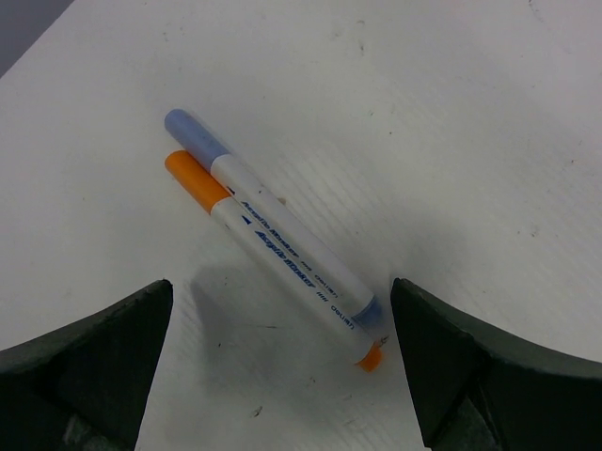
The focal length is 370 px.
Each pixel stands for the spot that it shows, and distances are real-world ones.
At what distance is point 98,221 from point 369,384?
14.2cm

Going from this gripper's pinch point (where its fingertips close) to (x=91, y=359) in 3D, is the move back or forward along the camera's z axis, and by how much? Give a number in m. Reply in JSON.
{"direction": "back", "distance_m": 0.060}

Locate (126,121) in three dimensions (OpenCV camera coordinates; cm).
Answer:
(-8.4, -5.0, 17.0)

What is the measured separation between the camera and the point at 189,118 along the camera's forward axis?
6.32 inches

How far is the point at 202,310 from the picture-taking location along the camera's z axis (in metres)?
0.162

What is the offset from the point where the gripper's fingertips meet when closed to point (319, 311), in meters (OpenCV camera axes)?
(0.013, 0.009, 0.000)

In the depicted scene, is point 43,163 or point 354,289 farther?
point 43,163

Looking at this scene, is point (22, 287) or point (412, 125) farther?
point (22, 287)

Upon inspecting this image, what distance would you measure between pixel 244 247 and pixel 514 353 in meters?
0.107

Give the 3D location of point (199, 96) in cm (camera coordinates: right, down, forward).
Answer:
(-4.9, -6.0, 16.5)

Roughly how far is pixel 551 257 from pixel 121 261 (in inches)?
7.22

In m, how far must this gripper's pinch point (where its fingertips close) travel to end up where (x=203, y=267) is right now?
0.041

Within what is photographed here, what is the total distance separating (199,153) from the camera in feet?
0.509

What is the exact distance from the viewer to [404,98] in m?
0.153

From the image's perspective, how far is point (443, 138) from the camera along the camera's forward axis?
0.150m

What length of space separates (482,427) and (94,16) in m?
0.223

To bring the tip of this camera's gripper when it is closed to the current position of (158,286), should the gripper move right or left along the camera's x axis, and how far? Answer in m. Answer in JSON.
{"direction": "left", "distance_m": 0.046}

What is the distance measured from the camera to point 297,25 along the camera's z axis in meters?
0.160

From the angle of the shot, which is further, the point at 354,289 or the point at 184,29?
the point at 184,29

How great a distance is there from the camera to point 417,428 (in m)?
0.148

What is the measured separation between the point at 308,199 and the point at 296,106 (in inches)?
1.62

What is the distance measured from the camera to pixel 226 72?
0.164 metres

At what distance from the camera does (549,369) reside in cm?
6.3

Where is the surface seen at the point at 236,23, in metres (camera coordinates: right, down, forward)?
(-0.032, -0.092, 0.164)

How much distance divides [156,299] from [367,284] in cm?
8.2
